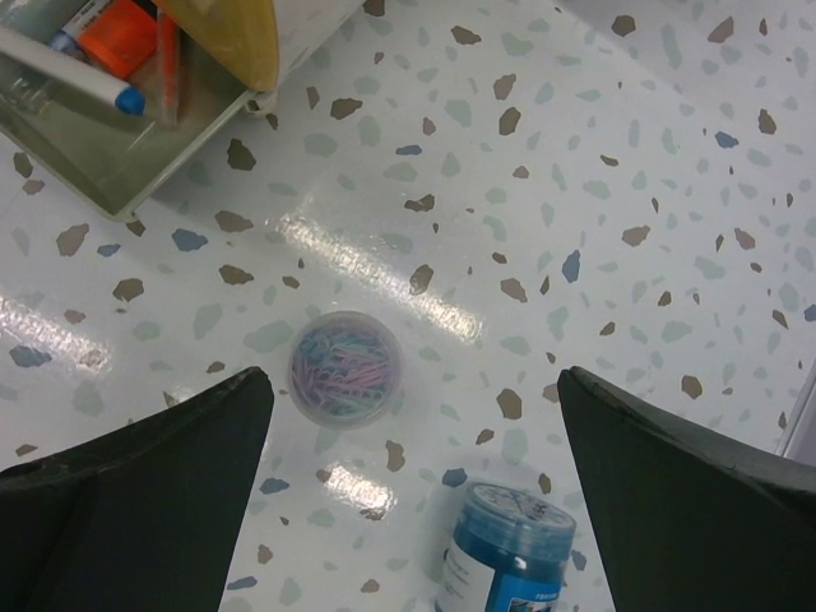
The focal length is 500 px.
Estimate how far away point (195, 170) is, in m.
0.284
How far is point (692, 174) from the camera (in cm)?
35.1
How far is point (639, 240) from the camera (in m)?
0.342
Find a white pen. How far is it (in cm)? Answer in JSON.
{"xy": [97, 83], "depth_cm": 23.2}
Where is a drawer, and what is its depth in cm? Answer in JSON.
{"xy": [111, 156], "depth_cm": 25.0}
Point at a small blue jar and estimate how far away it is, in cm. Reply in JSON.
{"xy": [508, 553], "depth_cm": 25.8}
